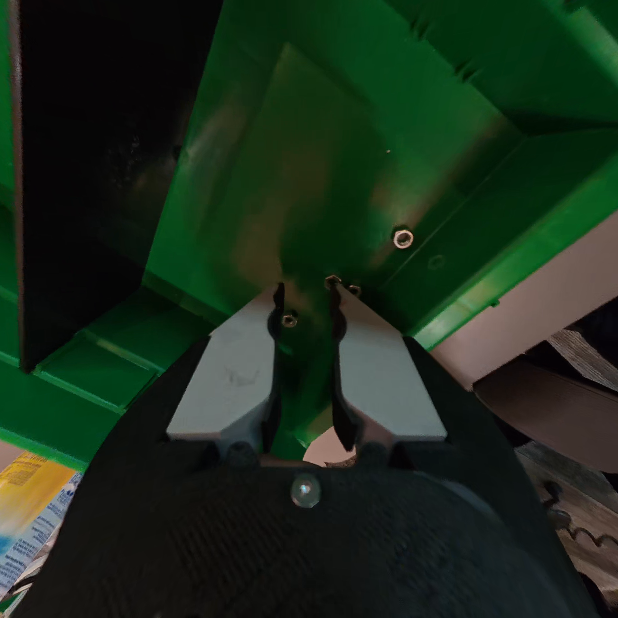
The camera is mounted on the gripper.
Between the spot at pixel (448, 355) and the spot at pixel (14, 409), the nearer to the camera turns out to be the spot at pixel (14, 409).
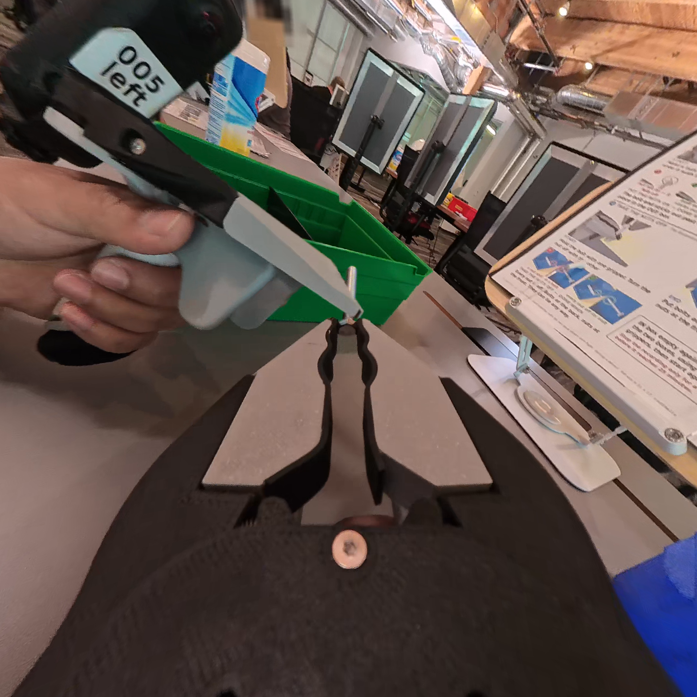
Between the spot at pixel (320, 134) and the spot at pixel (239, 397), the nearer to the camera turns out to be the spot at pixel (239, 397).
